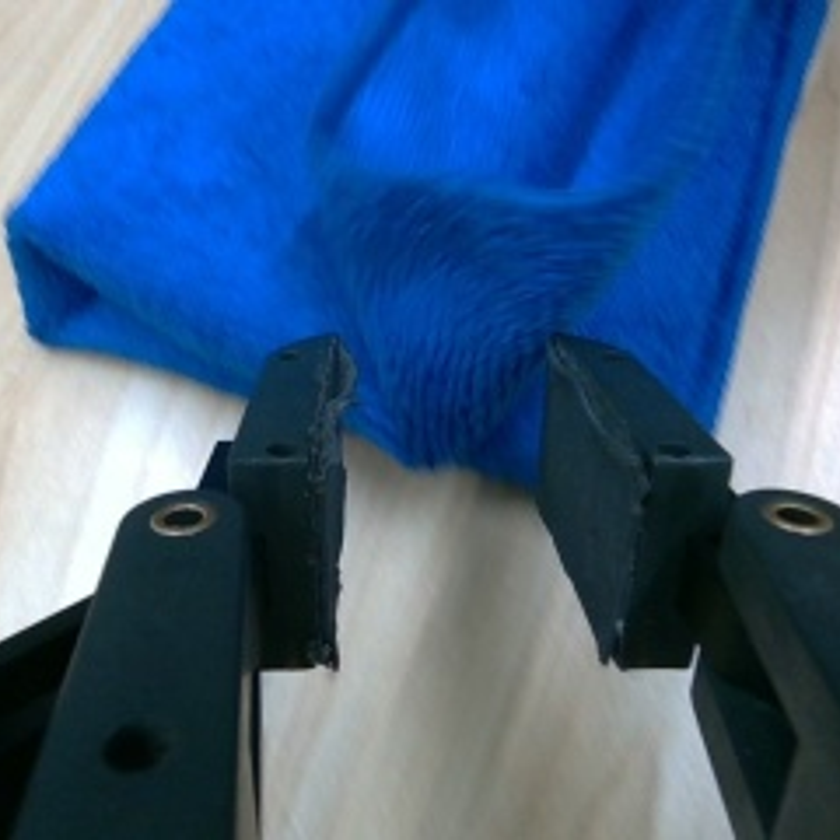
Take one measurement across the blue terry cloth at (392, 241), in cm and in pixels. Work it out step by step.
Physical span ≈ 15.4 cm
Opposite edges: (8, 241), (757, 241)
Apparent span = 757 - 8 = 749 px
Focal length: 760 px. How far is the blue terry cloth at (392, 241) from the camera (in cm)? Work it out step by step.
Distance = focal length · physical span / apparent span = 760 · 15.4 / 749 = 15.6 cm
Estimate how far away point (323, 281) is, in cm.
15.7
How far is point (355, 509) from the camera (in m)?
0.140
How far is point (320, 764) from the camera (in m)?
0.123
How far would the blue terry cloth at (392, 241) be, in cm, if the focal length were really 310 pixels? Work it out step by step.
Distance = focal length · physical span / apparent span = 310 · 15.4 / 749 = 6.4 cm
